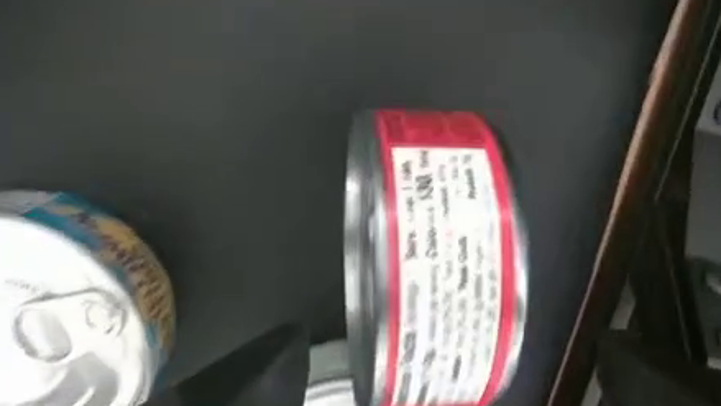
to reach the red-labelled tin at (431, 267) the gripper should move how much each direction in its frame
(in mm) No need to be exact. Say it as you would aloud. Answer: left by six millimetres, up by fifteen millimetres, forward by four millimetres
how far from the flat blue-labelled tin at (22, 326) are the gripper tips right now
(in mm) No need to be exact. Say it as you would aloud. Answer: one hundred thirty-one millimetres
